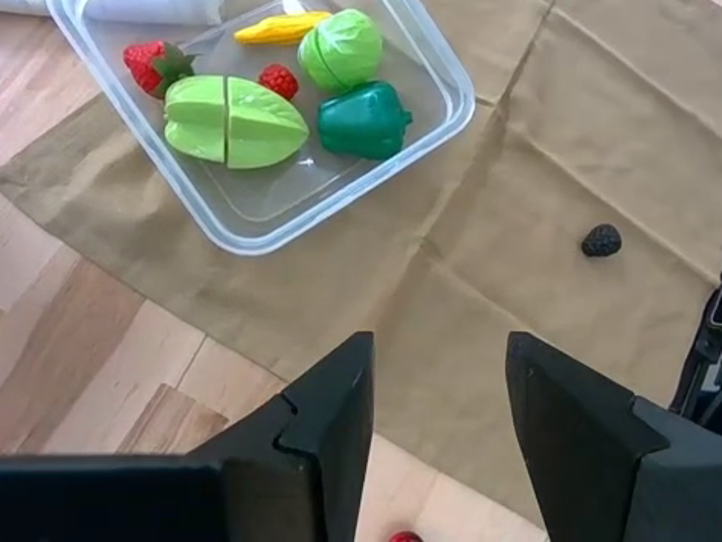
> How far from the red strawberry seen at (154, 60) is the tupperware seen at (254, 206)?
4 in
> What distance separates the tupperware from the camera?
12 in
